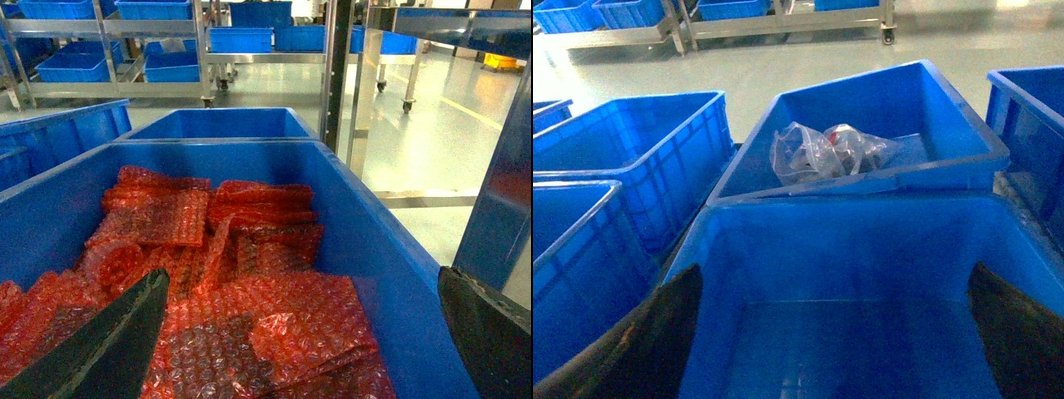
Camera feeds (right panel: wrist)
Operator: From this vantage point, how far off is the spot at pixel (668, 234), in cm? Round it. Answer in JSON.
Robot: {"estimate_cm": 57}
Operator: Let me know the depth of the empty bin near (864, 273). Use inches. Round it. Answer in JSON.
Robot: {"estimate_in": 16}
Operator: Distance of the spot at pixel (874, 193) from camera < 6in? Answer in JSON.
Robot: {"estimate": false}
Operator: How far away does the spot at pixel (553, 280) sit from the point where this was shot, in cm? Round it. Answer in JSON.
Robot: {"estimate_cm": 34}
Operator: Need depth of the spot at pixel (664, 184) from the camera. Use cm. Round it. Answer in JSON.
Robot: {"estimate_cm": 57}
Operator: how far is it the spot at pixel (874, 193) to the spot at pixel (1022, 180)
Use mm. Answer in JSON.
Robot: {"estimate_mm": 380}
